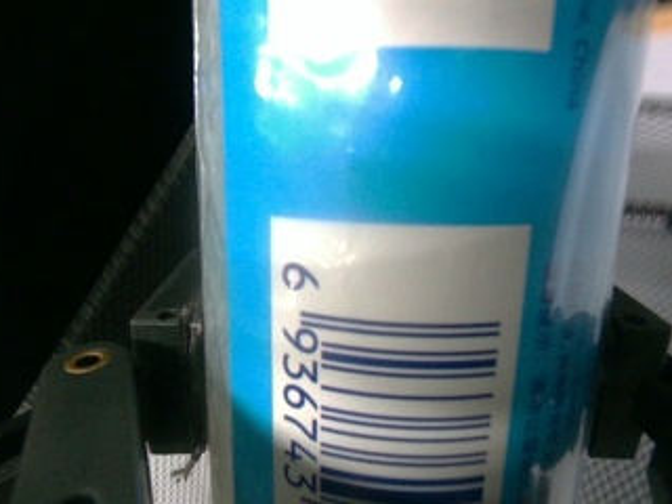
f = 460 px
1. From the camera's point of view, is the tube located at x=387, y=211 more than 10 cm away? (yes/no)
no
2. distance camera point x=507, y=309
approx. 5.5 cm
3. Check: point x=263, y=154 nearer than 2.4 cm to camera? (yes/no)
no
